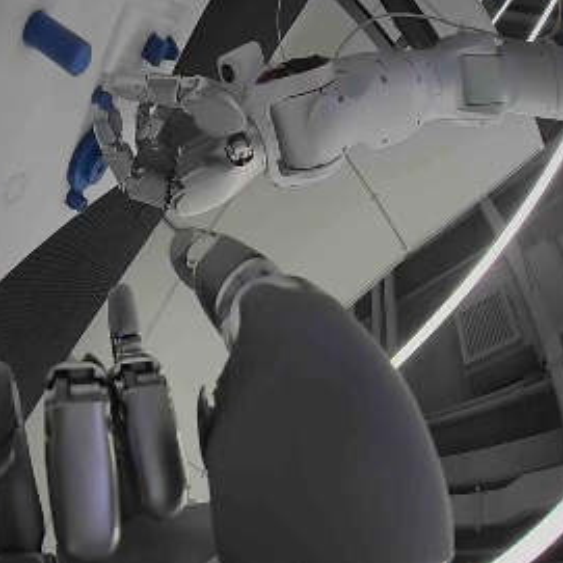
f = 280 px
(1) Say the depth of the spot at x=391, y=316. (in millimetres)
Solution: 3095 millimeters
(2) Quick check: how far is the spot at x=327, y=231 from the spot at x=424, y=167 (millimetres)?
Solution: 595 millimeters
(3) Depth to the spot at x=44, y=113, please. (in millimetres)
Solution: 150 millimeters
(4) how far away is the spot at x=327, y=231 from the camera in this shot
(in millimetres)
Solution: 1564 millimeters
(5) Could you figure out which of the spot at x=40, y=115 and the spot at x=77, y=86 is farther away?
Solution: The spot at x=77, y=86
(6) farther from camera: the spot at x=424, y=167 or the spot at x=109, y=123?
Solution: The spot at x=424, y=167
